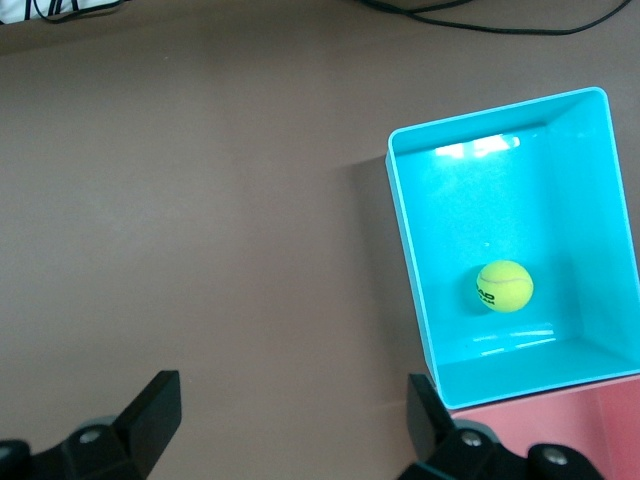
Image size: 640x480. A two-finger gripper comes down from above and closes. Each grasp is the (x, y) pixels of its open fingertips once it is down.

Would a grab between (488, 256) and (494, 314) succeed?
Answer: Yes

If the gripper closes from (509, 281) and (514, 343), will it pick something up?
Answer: No

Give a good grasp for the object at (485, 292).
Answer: [[489, 316], [512, 253]]

